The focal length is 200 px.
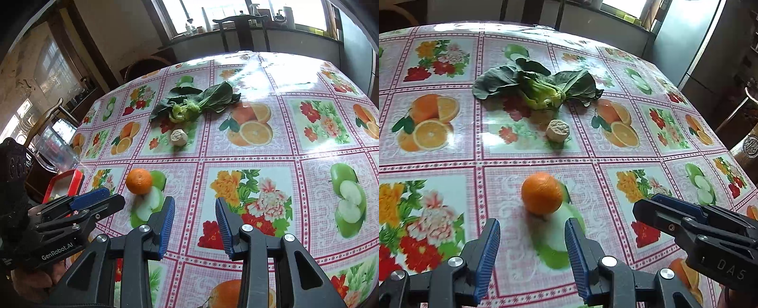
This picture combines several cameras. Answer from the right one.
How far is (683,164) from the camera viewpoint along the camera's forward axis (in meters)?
0.284

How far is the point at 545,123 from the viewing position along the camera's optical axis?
23.6 centimetres

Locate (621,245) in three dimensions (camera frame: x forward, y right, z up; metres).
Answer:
(0.169, 0.052, -0.083)

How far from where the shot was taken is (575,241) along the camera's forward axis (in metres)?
0.093

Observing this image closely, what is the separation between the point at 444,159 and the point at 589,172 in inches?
5.83

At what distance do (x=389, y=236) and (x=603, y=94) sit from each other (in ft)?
1.083

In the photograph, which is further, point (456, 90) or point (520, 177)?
point (456, 90)

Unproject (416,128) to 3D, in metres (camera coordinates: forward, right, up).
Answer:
(0.170, -0.160, 0.032)

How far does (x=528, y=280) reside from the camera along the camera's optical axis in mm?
123

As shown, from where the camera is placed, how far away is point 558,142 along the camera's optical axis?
0.223m

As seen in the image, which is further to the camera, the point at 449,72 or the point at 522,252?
the point at 449,72

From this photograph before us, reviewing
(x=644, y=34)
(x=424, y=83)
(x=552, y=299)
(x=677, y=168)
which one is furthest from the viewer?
(x=644, y=34)

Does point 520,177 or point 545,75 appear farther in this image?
point 545,75

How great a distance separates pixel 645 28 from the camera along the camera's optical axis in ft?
4.665

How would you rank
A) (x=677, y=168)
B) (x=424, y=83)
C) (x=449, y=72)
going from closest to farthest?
1. (x=424, y=83)
2. (x=449, y=72)
3. (x=677, y=168)

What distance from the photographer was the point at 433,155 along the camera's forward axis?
159 millimetres

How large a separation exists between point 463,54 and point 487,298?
0.309 meters

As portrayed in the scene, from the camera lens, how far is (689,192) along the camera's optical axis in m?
0.254

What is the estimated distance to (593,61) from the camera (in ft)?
1.201

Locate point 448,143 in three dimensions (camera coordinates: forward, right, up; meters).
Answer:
(0.173, -0.118, 0.013)

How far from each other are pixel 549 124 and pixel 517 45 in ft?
0.606

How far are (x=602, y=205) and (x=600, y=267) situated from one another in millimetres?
120

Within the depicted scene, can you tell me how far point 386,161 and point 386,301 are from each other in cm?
15.8
